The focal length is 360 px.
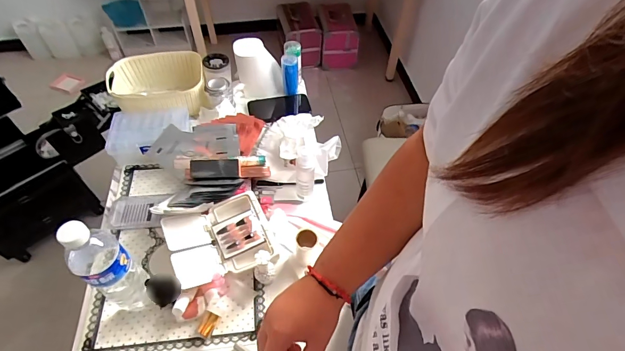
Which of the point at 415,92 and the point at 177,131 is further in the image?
the point at 415,92

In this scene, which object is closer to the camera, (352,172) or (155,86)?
(155,86)

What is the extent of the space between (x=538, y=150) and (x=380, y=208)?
0.799 feet

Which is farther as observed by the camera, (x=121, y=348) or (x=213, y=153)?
(x=213, y=153)

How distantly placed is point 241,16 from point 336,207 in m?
1.469

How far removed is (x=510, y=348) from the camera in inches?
6.96

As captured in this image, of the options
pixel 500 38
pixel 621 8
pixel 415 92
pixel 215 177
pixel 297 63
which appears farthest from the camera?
pixel 415 92

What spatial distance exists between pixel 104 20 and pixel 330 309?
2305 mm

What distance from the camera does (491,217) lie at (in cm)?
19.6

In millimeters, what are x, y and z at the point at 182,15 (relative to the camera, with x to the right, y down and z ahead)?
(-811, -1000, 2266)

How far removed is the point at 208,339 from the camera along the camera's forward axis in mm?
576

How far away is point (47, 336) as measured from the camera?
4.772 feet

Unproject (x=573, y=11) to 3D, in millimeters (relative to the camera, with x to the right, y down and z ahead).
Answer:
(140, -88, 194)

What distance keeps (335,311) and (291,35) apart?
1787 millimetres

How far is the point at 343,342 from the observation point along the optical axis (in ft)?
1.838

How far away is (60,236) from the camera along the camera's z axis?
43.5 centimetres

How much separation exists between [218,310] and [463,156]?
1.605 ft

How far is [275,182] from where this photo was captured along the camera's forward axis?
0.746 meters

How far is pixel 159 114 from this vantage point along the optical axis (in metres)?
0.816

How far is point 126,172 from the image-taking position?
77.2cm

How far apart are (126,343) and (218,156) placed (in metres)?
0.377

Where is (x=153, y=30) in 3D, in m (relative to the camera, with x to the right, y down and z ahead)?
(-0.957, -0.874, 2.175)

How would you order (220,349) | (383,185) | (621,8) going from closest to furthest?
(621,8), (383,185), (220,349)
